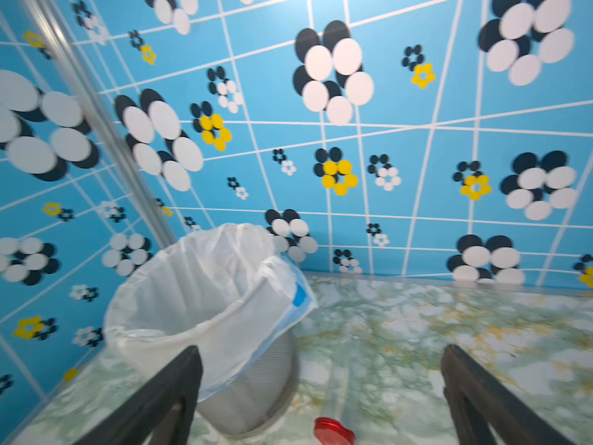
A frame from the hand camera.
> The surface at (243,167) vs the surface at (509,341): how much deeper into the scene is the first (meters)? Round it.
around 0.23m
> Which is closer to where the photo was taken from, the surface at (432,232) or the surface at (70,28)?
the surface at (432,232)
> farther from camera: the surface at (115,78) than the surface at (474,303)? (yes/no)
yes
